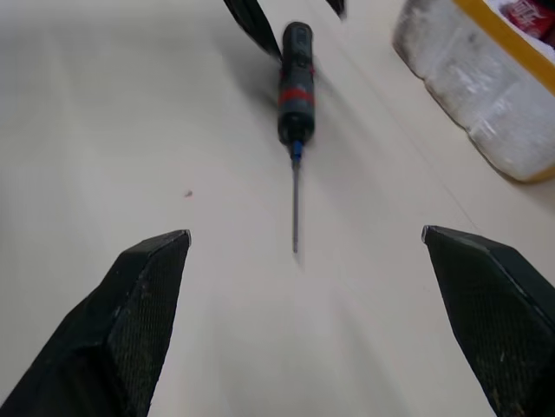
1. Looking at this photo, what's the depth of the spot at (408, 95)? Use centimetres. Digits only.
38.1
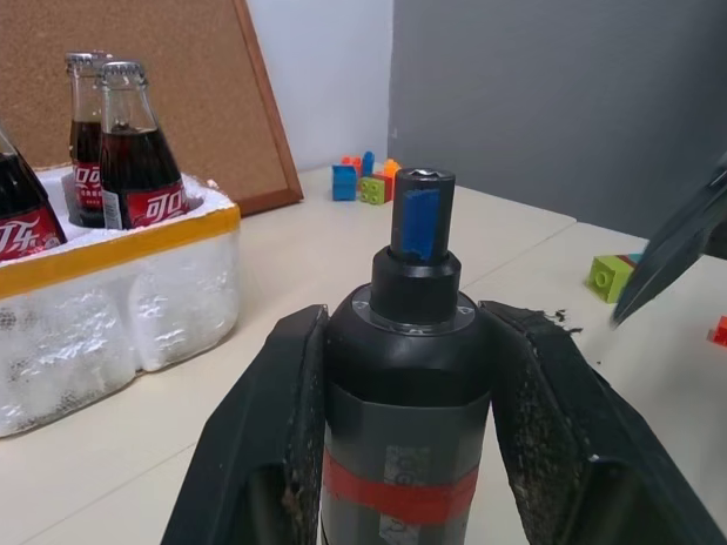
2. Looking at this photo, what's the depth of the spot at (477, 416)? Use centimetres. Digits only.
8.6
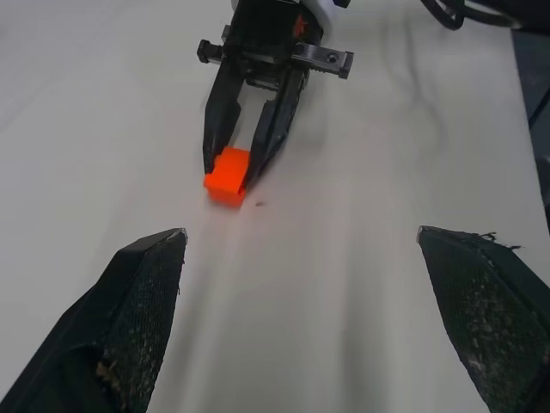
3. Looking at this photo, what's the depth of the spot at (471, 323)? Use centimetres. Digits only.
7.7
